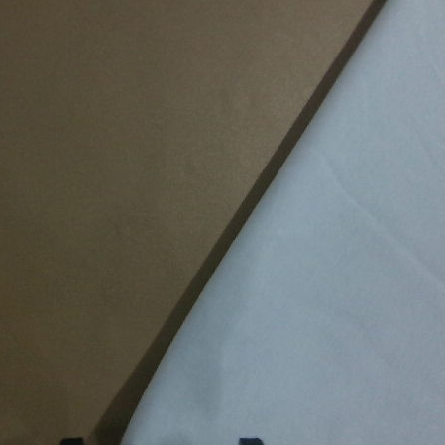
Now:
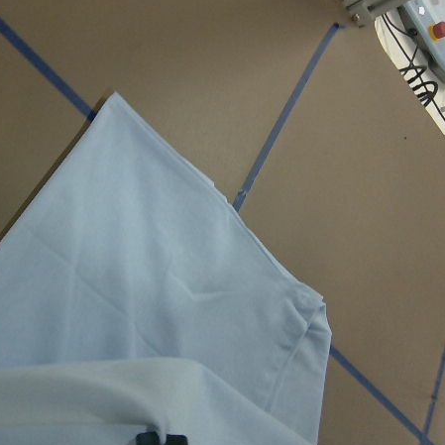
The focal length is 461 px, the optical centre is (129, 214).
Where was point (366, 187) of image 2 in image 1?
out of view
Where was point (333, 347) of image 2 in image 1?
out of view
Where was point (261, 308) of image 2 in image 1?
out of view
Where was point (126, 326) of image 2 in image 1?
out of view
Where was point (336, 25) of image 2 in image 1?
out of view
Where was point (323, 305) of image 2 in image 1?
out of view
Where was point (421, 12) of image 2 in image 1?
out of view
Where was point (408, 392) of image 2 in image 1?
out of view
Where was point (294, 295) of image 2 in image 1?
out of view
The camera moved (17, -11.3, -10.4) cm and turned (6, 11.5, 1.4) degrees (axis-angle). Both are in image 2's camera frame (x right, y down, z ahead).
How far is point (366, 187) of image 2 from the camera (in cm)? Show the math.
Same point in image 1: out of view, so can't triangulate
Estimated depth ≈ 57.6 cm
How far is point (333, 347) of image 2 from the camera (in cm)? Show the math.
Same point in image 1: out of view, so can't triangulate
Estimated depth ≈ 51.0 cm
